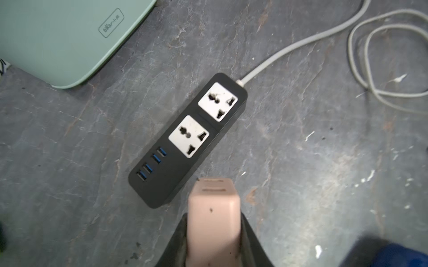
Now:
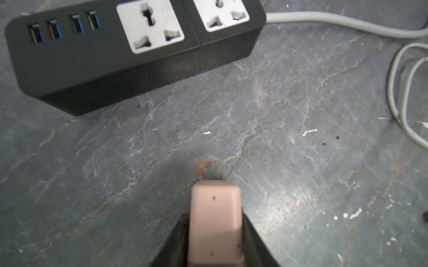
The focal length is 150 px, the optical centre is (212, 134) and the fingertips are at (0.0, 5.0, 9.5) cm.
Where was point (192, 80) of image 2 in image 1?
[219, 145]
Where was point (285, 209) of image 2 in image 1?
[317, 197]
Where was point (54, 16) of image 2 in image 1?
[144, 161]
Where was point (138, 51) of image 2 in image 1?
[190, 155]
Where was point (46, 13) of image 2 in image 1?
[140, 162]
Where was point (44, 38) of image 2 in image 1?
[145, 175]
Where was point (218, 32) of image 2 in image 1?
[225, 118]
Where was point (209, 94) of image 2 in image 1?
[233, 148]
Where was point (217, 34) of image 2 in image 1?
[224, 120]
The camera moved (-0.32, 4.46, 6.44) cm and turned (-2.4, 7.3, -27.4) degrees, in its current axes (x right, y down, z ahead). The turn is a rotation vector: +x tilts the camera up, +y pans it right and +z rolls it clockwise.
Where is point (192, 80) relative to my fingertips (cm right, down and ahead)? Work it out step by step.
Match in image 1: (219, 145)
Lens distortion: small
With the camera's turn undone = (219, 145) rotated by (2.4, -7.3, 27.4) degrees = (196, 136)
Parallax in y = 136 - 80 = 56 px
Pixels from centre = 136 - 134 = 2 px
Depth = (focal length × move down - pixels from centre × move ahead) / parallax = (150 × 4.46 - 2 × 6.44) / 56 = (669 - 12.88) / 56 = 656.12 / 56 = 11.7 cm
Right of the camera ≈ -1.5 cm
Down from the camera ≈ -4.0 cm
Offset = (right, down, depth) - fingertips = (-1.5, -4.0, 11.7) - (0.0, 5.0, 9.5) = (-1.5, -9.0, 2.2) cm
Would closing now pinch that exact spot? no
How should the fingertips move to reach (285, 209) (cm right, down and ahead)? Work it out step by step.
Match in image 1: (317, 197)
Lens distortion: small, but non-square pixels can throw off triangulation
Estimated depth ≈ 11.9 cm
Right of the camera ≈ 5.8 cm
Down from the camera ≈ 5.6 cm
Offset = (right, down, depth) - fingertips = (5.8, 5.6, 11.9) - (0.0, 5.0, 9.5) = (5.8, 0.6, 2.4) cm
Would closing now pinch that exact spot? no
